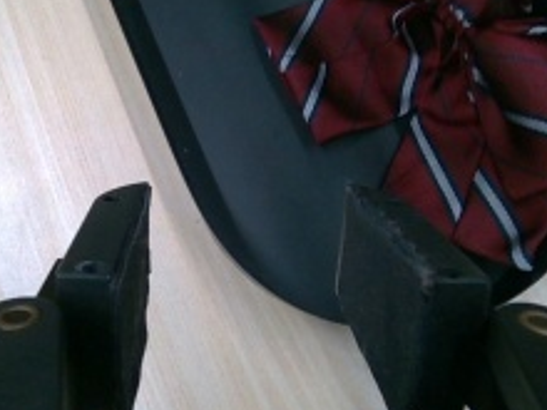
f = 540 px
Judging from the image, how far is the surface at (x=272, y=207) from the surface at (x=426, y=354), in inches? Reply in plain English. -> A string stretched from the surface at (x=272, y=207) to the surface at (x=426, y=354) would measure 6.0 in.
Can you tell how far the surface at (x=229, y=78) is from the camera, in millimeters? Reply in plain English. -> The surface at (x=229, y=78) sits 235 mm from the camera.
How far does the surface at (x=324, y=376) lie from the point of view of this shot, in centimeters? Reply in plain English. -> In camera coordinates, the surface at (x=324, y=376) has a depth of 21.8 cm.
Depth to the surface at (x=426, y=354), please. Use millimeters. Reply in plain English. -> Along the camera's viewing axis, the surface at (x=426, y=354) is 76 mm out.
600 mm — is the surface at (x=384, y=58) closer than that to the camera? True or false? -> True
